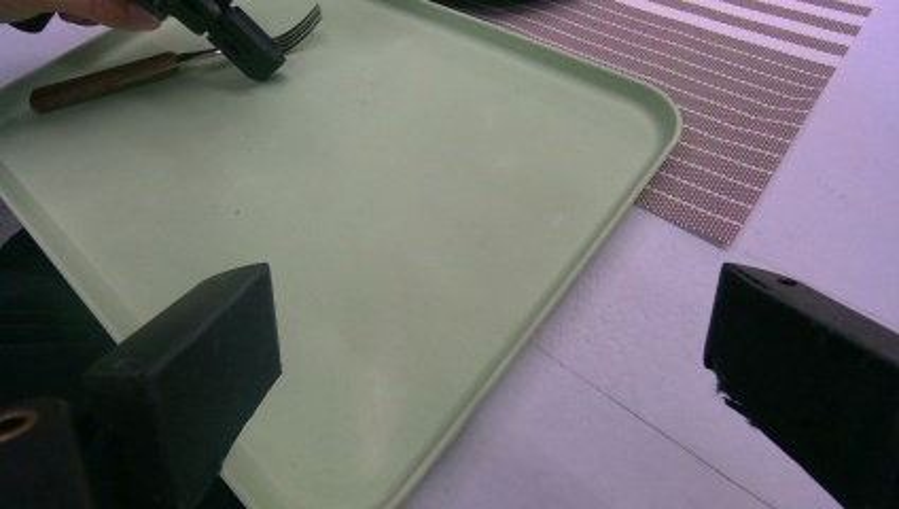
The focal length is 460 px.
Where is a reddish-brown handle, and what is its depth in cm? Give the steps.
Pixel: (111, 79)
Edges: (30, 103), (177, 61)
Size in pixels = sqrt((177 - 30)^2 + (103 - 61)^2) = 153 px
Actual size ≈ 9.7 cm
Depth = focal length * actual size / size in pixels = 460 * 9.7 / 153 = 29.2 cm
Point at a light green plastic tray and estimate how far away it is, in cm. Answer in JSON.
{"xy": [425, 172], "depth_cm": 24.5}
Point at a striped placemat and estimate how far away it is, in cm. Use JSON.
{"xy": [741, 58], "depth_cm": 27.0}
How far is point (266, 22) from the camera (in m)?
0.341
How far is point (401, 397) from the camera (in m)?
0.182
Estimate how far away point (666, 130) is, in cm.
23.6
